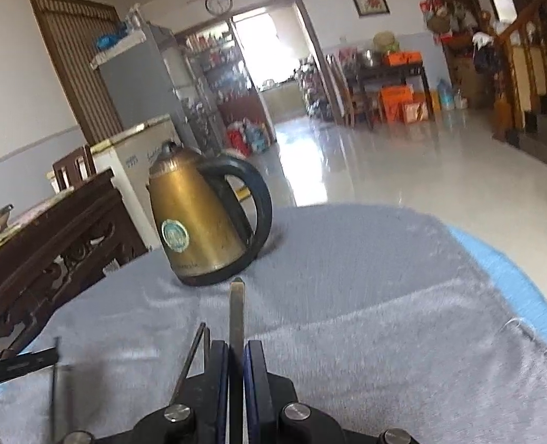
(1) For this image, determine the depth of pixel (345, 164). Tell me briefly.
Solution: That's 2.82 meters.
(2) Say the depth of pixel (82, 251). Tell me briefly.
Solution: 0.76 meters from the camera.
(3) Which lies at a shorter distance from the camera: pixel (114, 213) or pixel (62, 11)? Tell me briefly.
Solution: Going with pixel (114, 213).
(4) Measure the straight-line distance from pixel (13, 132) to pixel (428, 73). Tell me briefly.
Solution: That's roughly 4.81 meters.
(5) Tell me the distance between the camera and pixel (13, 132). Tell me briefly.
Solution: About 1.51 meters from the camera.
